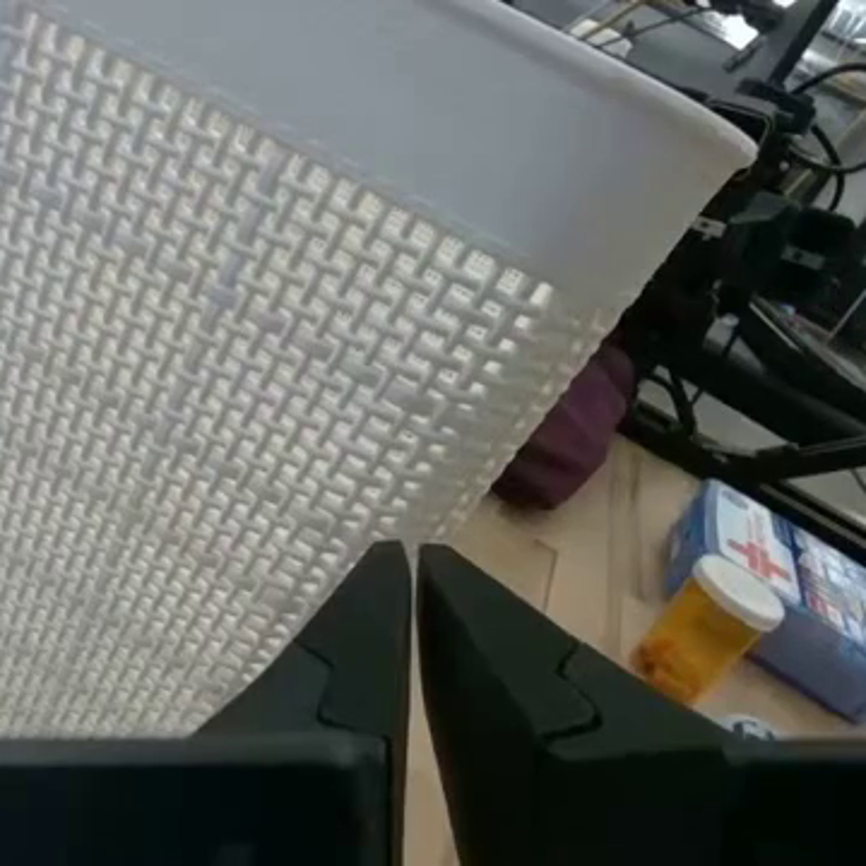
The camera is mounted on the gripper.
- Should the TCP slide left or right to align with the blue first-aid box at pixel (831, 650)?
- Right
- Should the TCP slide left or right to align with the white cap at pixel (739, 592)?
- Right
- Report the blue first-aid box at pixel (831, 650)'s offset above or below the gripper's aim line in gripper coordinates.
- Down by 203 millimeters
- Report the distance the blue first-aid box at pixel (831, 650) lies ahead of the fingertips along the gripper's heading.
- 271 millimeters
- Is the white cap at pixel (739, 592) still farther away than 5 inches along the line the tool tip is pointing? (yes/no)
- Yes
